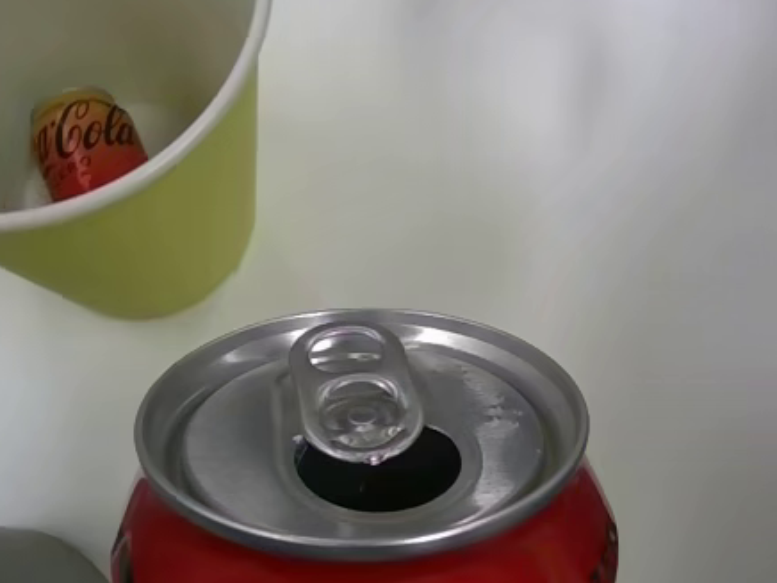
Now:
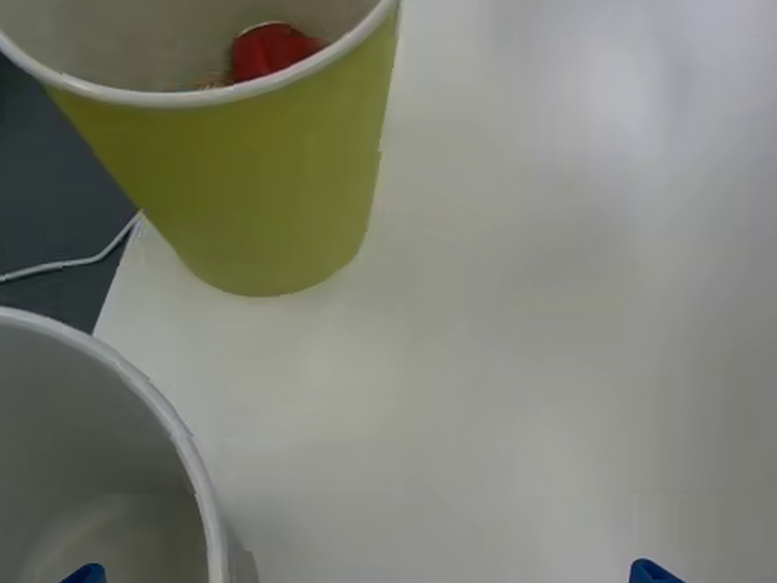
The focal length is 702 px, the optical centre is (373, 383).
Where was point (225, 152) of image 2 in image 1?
[47, 253]
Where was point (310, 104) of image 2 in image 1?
[140, 210]
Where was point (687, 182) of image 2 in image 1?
[588, 208]
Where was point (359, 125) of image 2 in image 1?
[212, 198]
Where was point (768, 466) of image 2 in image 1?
[632, 514]
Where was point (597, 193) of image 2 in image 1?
[495, 215]
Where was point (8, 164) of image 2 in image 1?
out of view
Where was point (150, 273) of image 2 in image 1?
[10, 289]
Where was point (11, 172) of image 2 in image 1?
out of view
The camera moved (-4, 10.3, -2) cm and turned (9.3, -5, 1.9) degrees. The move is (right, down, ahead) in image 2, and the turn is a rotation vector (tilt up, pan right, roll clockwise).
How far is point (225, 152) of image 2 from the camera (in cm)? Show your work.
In image 1: (47, 253)
Lens distortion: small
With the camera's turn undone = (47, 253) rotated by (-9.3, 5, -1.9) degrees = (121, 380)
Shift in y = 380 − 152 = 228 px
Pixels from centre = 380 − 383 = -3 px
Depth = (focal length × move down − pixels from centre × move ahead) ÷ shift = (702 × 10.3 − (-3) × (-2)) ÷ 228 = (7230.6 − 6) ÷ 228 = 7224.6 ÷ 228 = 31.7 cm
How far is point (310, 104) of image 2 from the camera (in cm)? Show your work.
In image 1: (140, 210)
Lens distortion: small
With the camera's turn undone = (140, 210) rotated by (-9.3, 5, -1.9) degrees = (208, 336)
Shift in y = 336 − 104 = 232 px
Pixels from centre = 336 − 383 = -47 px
Depth = (focal length × move down − pixels from centre × move ahead) ÷ shift = (702 × 10.3 − (-47) × (-2)) ÷ 232 = (7230.6 − 94) ÷ 232 = 7136.6 ÷ 232 = 30.8 cm
